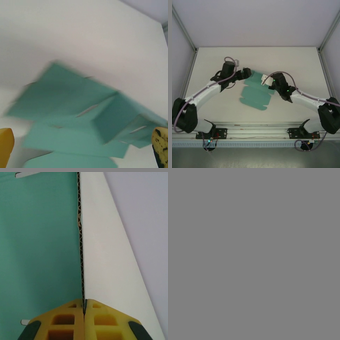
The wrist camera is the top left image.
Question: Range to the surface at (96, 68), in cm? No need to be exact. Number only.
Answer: 35

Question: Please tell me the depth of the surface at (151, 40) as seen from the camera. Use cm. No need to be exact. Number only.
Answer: 57

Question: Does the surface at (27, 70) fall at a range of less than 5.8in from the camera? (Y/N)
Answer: N

